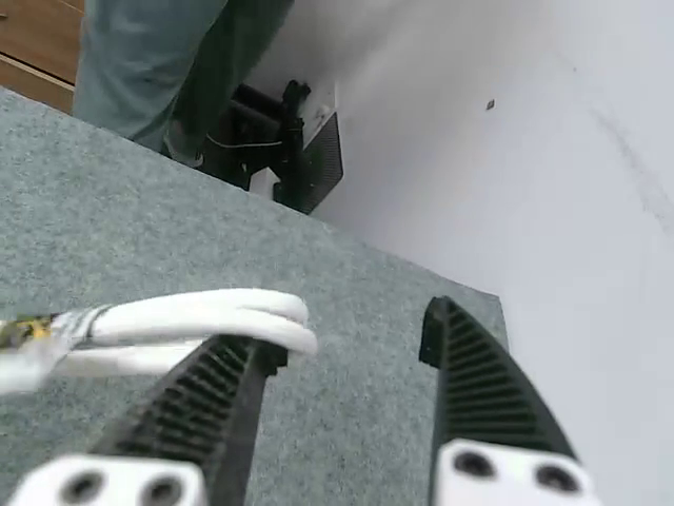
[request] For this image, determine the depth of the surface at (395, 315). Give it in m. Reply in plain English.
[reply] In camera coordinates, the surface at (395, 315) has a depth of 0.508 m.
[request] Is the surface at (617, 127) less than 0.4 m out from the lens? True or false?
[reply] false
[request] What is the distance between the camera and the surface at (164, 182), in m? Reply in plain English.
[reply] The surface at (164, 182) sits 0.449 m from the camera.
